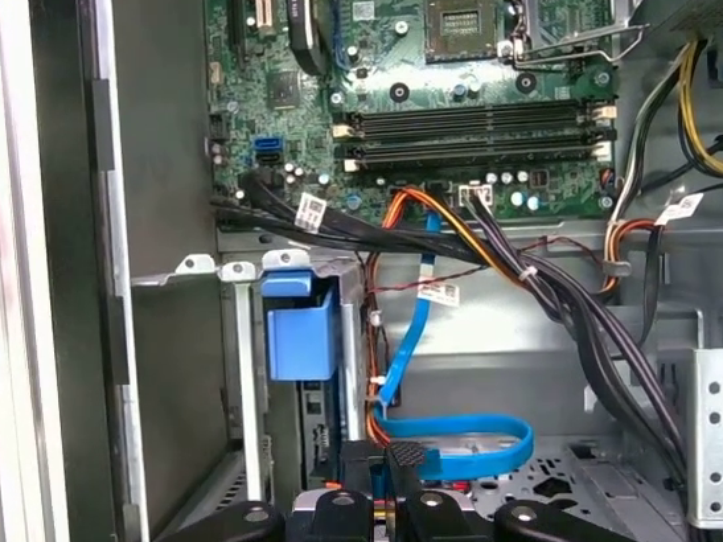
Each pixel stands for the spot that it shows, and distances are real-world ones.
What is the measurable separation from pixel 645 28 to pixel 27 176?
40.3 centimetres

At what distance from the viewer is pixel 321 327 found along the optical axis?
0.190m

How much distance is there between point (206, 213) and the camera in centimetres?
31.6

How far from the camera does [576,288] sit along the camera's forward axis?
0.261m

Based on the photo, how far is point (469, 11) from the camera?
311mm

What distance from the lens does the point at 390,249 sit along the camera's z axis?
270 millimetres

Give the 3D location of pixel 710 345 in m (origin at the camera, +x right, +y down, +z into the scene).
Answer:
(0.147, 0.032, 0.225)

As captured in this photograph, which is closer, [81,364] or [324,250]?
[81,364]

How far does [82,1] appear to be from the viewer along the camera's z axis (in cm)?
17.4

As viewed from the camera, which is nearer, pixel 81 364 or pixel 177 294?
pixel 81 364

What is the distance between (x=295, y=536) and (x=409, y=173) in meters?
0.243

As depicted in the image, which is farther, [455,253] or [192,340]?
[192,340]

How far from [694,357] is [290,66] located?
0.871ft

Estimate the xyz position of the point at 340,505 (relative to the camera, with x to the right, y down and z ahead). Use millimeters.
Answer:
(-5, 50, 112)

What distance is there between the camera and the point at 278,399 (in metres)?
0.198

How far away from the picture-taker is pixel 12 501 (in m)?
0.378

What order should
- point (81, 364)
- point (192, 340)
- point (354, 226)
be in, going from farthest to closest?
point (192, 340) > point (354, 226) > point (81, 364)

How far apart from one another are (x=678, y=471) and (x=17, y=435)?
414 millimetres

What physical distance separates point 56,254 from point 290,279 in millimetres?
82

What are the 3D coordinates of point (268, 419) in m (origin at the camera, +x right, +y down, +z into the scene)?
(-0.035, 0.056, 0.199)

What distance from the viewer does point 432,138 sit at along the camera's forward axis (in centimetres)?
31.5

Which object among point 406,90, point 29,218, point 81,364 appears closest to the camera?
point 81,364
